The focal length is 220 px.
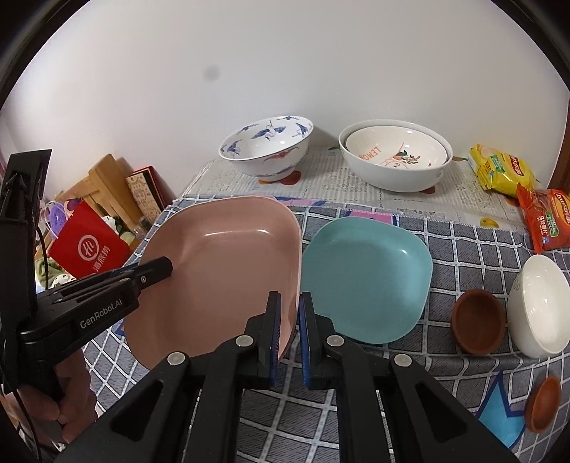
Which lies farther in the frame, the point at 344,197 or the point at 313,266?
the point at 344,197

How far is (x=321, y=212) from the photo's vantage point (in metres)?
0.299

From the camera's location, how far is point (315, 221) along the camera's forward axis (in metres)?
0.294

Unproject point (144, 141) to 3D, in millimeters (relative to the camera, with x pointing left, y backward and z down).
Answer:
(480, -554, -334)

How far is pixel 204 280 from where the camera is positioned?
0.166 meters

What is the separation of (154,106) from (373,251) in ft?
2.149

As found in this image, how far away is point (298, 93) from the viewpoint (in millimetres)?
374

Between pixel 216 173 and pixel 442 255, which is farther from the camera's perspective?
pixel 216 173

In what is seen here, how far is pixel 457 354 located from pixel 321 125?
0.463m

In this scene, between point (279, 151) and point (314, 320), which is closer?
point (314, 320)

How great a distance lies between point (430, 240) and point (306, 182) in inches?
9.03

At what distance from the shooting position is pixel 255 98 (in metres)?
0.401

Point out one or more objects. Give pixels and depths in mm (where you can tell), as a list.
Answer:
- teal plate (366,281): 237 mm
- pink square plate (227,268): 167 mm
- blue-patterned bowl (267,145): 445 mm
- small white bowl (538,307)

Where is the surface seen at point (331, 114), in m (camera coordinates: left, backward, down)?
(-0.087, -0.394, -0.265)

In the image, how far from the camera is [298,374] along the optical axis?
0.603 ft

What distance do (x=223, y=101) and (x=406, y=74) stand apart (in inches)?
15.62

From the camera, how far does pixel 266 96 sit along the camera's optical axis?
0.394 m

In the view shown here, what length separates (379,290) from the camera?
0.225 m
